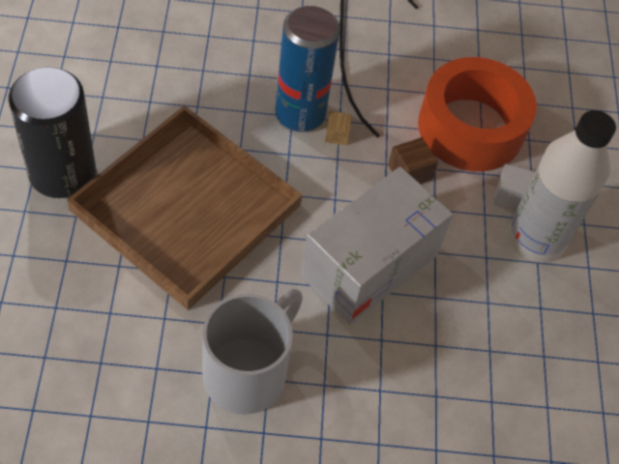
<question>What distance separates the tray at <185, 205> from the camera?
(A) 164 centimetres (B) 281 centimetres (C) 96 centimetres (D) 480 centimetres</question>
<answer>(C) 96 centimetres</answer>
<question>Guess how far the bottle at <563, 189> is from the lens.
(A) 87 centimetres (B) 24 centimetres (C) 46 centimetres</question>
<answer>(A) 87 centimetres</answer>
<question>How far into the scene is the spot at <238, 195>, counting from the camera?
(A) 35 centimetres (B) 50 centimetres (C) 97 centimetres (D) 69 centimetres</question>
<answer>(C) 97 centimetres</answer>
<question>Compared with the spot at <254, 14>, is the spot at <276, 229> farther from the camera?
(A) Yes (B) No</question>
<answer>(B) No</answer>
<question>Estimate how far from the lens the cube at <512, 187> is.
(A) 22 centimetres (B) 59 centimetres (C) 36 centimetres (D) 98 centimetres</question>
<answer>(D) 98 centimetres</answer>
<question>At what distance from the camera does the spot at <557, 254> appear?
(A) 62 centimetres (B) 26 centimetres (C) 40 centimetres (D) 96 centimetres</question>
<answer>(D) 96 centimetres</answer>
